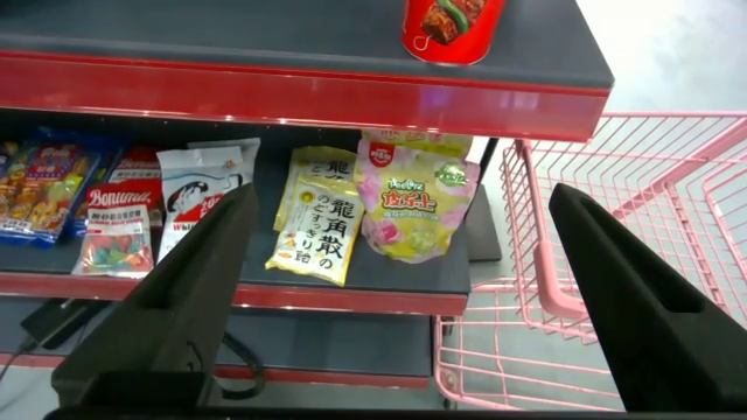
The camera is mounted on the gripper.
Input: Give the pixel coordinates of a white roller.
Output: No white roller in view, so I can't say.
